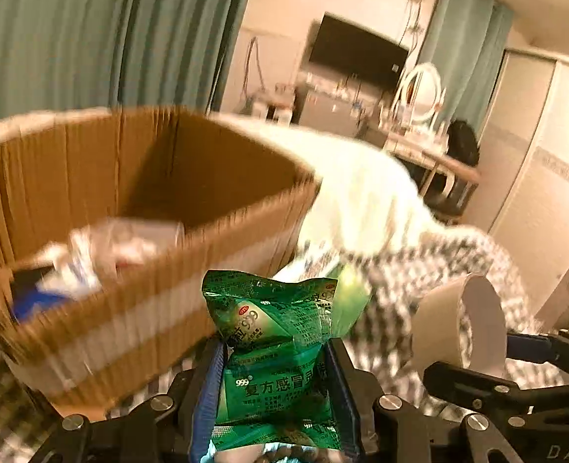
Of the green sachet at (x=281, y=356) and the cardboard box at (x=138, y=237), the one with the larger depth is the cardboard box.
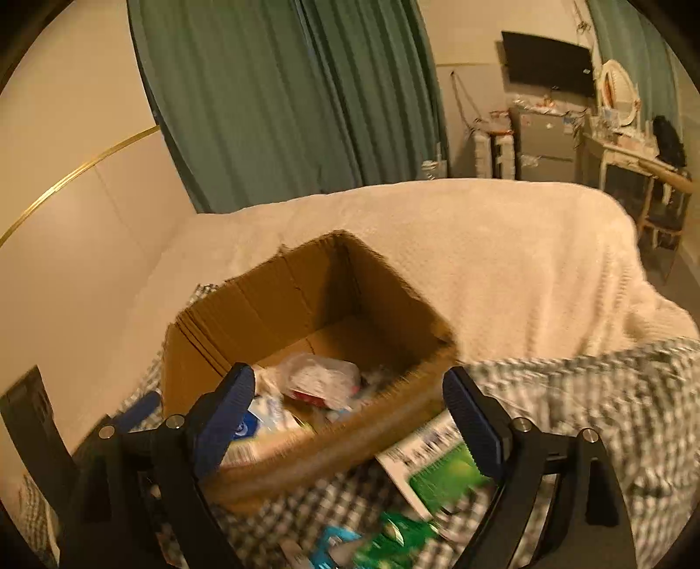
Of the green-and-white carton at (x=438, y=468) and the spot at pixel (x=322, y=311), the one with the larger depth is the spot at pixel (x=322, y=311).
